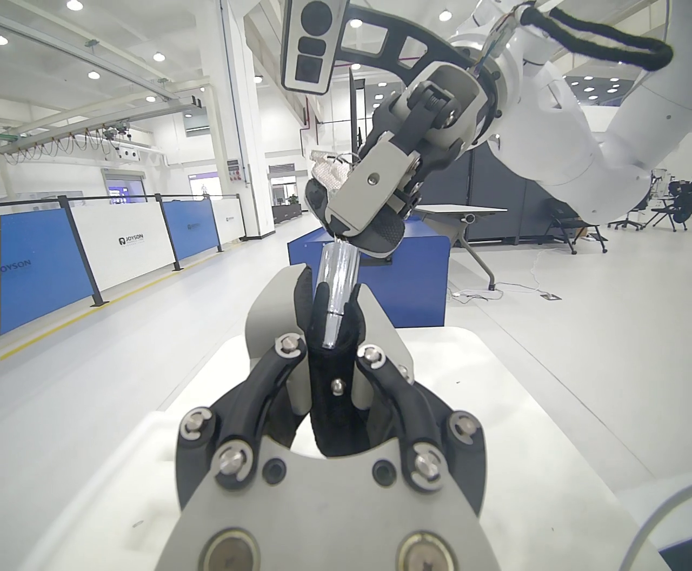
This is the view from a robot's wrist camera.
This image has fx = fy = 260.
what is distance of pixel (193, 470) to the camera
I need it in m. roughly 0.06 meters
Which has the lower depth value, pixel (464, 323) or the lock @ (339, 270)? the lock @ (339, 270)
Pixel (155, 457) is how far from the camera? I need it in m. roughly 0.31 meters
